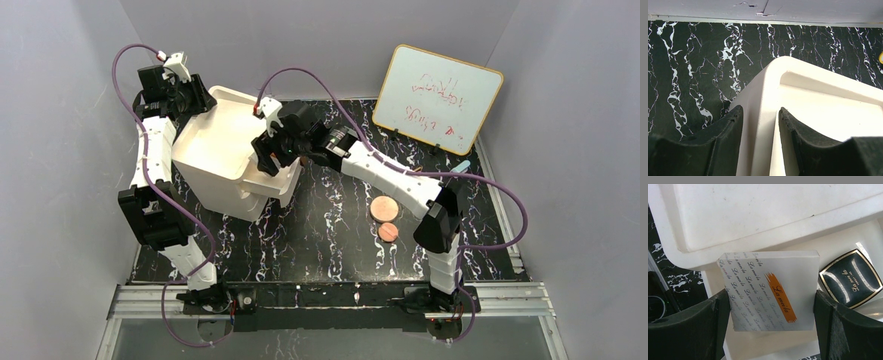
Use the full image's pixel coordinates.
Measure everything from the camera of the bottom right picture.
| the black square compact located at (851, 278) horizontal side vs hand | right |
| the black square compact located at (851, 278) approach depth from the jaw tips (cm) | 4 |
